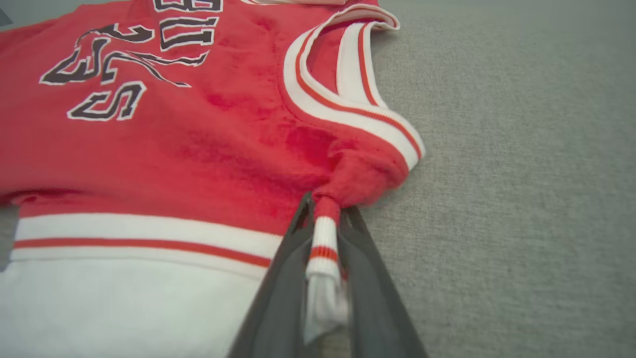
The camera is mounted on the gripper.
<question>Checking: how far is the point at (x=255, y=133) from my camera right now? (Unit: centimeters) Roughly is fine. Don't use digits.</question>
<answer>twelve centimetres</answer>
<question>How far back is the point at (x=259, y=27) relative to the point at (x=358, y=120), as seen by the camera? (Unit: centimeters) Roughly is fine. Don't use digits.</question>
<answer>seven centimetres</answer>
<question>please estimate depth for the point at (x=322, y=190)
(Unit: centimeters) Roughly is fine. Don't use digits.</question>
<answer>nine centimetres</answer>
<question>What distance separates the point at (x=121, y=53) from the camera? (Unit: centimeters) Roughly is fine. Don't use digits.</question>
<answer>sixteen centimetres</answer>
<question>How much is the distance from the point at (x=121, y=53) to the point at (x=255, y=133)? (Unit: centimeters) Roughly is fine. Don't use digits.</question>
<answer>thirteen centimetres</answer>
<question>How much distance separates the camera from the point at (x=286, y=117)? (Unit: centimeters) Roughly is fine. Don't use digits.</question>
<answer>thirteen centimetres</answer>
